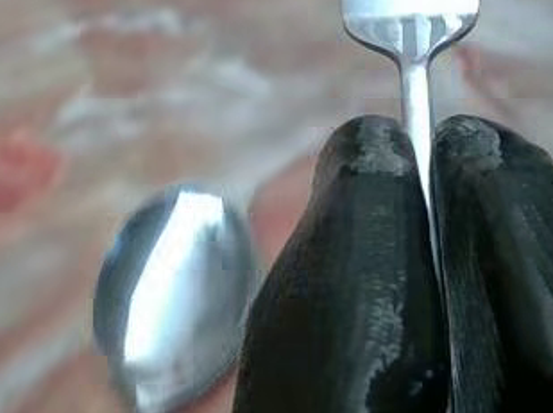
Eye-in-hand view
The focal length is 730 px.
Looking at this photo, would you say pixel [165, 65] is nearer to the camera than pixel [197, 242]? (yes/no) no
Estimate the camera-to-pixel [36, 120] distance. 24.5 cm
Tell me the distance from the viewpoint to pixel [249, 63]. 26.2 cm
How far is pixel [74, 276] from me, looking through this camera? 18.9 cm
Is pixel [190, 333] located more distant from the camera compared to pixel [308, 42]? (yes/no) no
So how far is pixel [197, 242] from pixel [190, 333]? 2.1 cm
